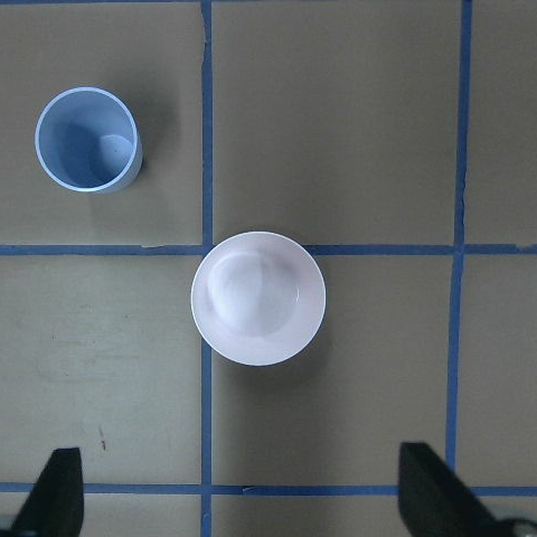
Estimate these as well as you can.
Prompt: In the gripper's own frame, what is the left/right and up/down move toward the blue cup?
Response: left 4.6 in, then up 5.5 in

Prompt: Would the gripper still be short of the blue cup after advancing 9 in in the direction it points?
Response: yes

